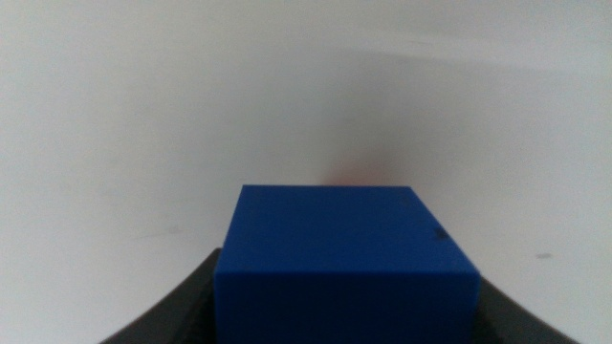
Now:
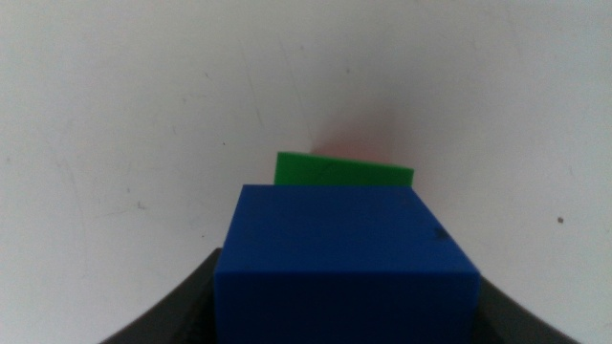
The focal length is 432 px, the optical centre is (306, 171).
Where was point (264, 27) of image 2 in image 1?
[279, 81]
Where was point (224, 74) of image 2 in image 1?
[245, 120]
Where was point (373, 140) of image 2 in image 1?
[371, 179]
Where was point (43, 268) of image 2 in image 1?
[87, 282]
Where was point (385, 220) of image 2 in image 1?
moved
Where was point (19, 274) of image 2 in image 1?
[67, 286]
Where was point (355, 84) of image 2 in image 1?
[356, 130]
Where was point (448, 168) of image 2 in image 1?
[438, 206]
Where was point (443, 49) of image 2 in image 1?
[434, 101]
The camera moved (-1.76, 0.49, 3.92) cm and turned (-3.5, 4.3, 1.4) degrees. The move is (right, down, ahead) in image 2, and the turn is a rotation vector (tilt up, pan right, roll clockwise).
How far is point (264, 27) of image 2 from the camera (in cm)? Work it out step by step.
In image 1: (279, 81)
Lens distortion: small
With the camera's turn undone = (279, 81) rotated by (3.5, -4.3, -1.4) degrees = (243, 53)
Shift in y = 53 − 27 = 26 px
Pixels from centre = 53 − 171 = -118 px
Depth = (focal length × move down − pixels from centre × move ahead) / shift = (432 × 0.49 − (-118) × 3.92) / 26 = (211.68 − (-462.56)) / 26 = 674.24 / 26 = 25.9 cm
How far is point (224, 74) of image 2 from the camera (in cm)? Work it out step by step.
In image 1: (245, 120)
Lens distortion: small
With the camera's turn undone = (245, 120) rotated by (3.5, -4.3, -1.4) degrees = (209, 94)
Shift in y = 94 − 74 = 20 px
Pixels from centre = 94 − 171 = -77 px
Depth = (focal length × move down − pixels from centre × move ahead) / shift = (432 × 0.49 − (-77) × 3.92) / 20 = (211.68 − (-301.84)) / 20 = 513.52 / 20 = 25.7 cm
